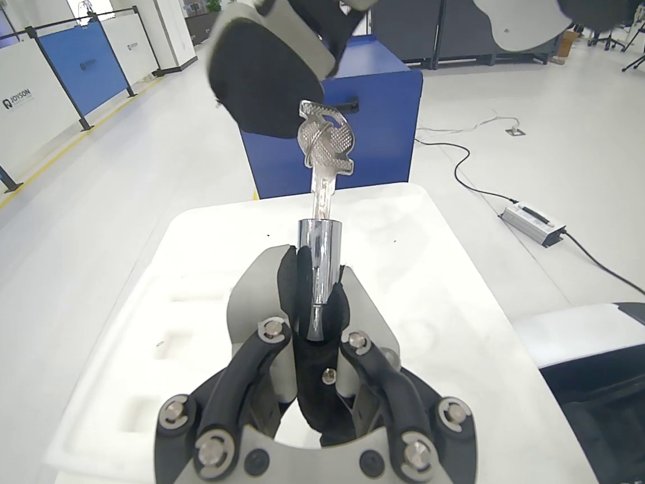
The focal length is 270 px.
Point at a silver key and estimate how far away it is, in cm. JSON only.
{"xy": [326, 145], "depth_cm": 12.2}
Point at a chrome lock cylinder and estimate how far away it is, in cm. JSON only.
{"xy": [319, 251], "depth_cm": 11.3}
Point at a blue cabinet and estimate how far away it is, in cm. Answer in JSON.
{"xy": [378, 117], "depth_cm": 59.0}
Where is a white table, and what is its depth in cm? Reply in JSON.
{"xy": [451, 286], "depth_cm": 42.4}
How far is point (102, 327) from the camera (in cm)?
120.9
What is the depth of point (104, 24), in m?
3.530
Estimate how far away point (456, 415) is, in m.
0.071
